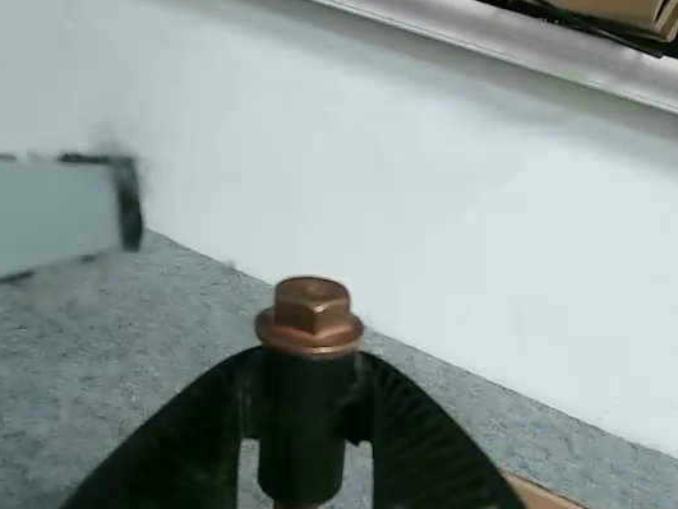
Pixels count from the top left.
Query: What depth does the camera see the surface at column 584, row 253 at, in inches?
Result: Roughly 17.3 inches.
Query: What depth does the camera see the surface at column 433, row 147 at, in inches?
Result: Roughly 17.9 inches.
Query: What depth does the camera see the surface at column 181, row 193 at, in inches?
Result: Roughly 21.4 inches.
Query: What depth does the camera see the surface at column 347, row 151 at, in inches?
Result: Roughly 18.9 inches.
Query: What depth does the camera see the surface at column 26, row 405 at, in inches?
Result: Roughly 12.2 inches.
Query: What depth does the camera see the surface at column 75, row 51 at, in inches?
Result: Roughly 21.4 inches.
